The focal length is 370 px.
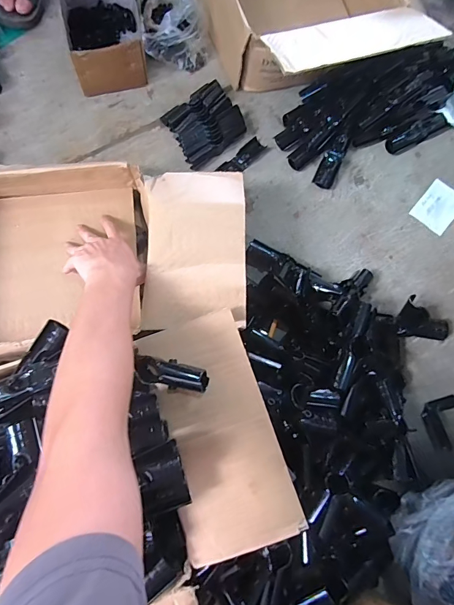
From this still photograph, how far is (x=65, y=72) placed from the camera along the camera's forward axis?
2.314 feet

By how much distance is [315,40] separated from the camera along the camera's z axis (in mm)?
573

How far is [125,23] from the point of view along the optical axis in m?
0.73

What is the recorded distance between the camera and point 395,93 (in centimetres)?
66.3

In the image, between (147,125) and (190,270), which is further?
(147,125)

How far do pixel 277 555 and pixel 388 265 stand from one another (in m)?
0.47

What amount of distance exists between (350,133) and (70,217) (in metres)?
0.53

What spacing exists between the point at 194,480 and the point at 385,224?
0.54m

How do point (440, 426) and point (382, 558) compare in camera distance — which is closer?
point (382, 558)

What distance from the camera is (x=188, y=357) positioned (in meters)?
0.46

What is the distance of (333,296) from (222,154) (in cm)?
32.9

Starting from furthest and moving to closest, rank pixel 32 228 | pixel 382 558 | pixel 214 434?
pixel 32 228, pixel 382 558, pixel 214 434

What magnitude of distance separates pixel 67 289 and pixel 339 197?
1.661ft

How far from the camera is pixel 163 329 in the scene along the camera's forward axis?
476 mm

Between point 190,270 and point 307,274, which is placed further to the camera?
point 307,274

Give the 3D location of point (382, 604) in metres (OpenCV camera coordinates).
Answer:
(0.191, 0.373, 0.503)

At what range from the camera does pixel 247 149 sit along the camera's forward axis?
2.271ft

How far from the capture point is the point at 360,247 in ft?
2.20

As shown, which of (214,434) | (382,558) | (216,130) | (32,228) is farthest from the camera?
(216,130)

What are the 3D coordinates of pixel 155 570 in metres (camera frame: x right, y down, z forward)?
(-0.076, 0.278, 0.403)

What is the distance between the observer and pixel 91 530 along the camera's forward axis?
0.23 meters

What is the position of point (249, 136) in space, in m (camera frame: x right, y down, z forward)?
(0.042, -0.319, 0.697)

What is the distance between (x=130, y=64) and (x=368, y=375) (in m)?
0.68
